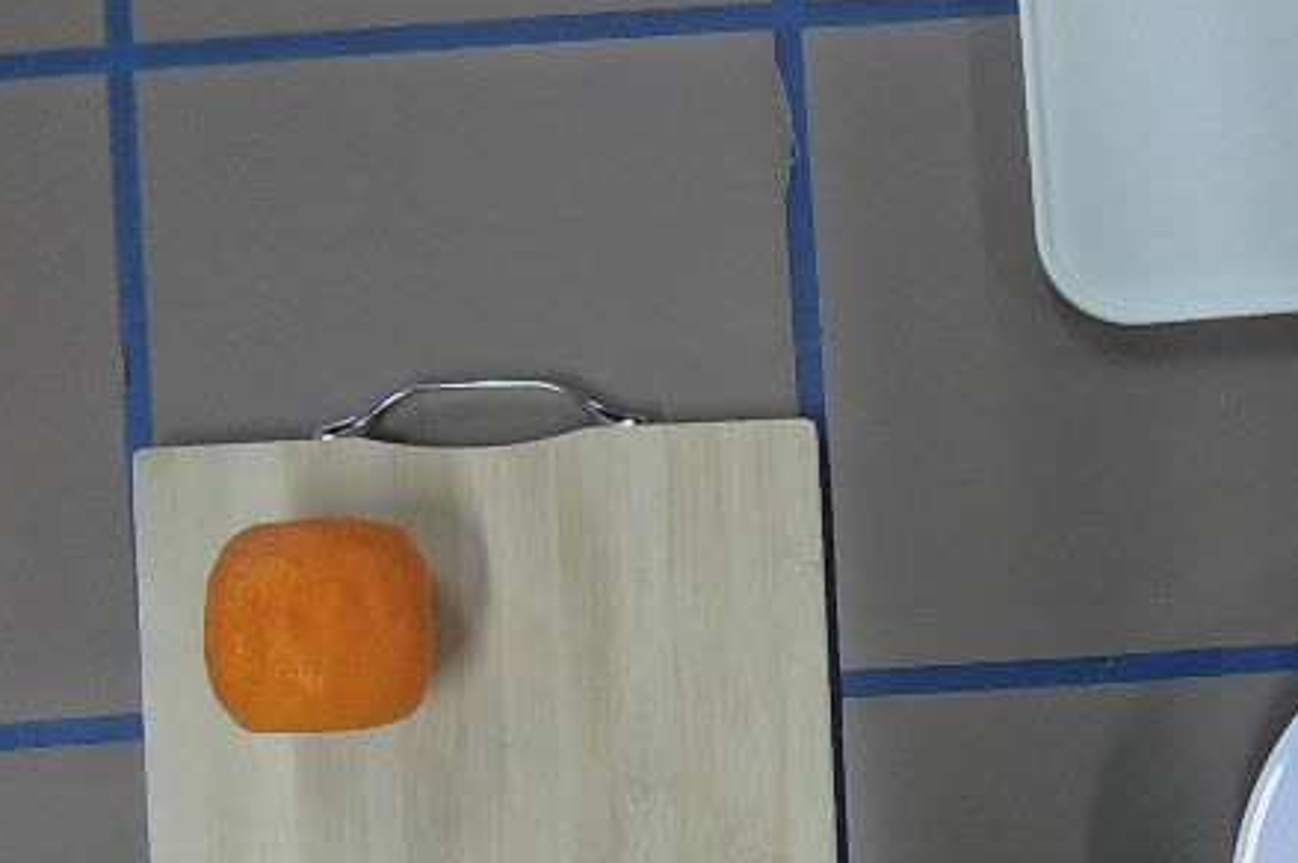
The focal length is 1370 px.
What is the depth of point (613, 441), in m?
0.480
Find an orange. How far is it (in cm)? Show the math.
Pixel: (317, 619)
Edges: (319, 518), (319, 731)
Span in the image = 731 - 518 = 213 px
Actual span ~ 6.6 cm
Depth = focal length * actual span / span in the image = 1370 * 6.6 / 213 = 42.5 cm
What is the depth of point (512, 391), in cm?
49.1
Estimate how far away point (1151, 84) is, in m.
0.484
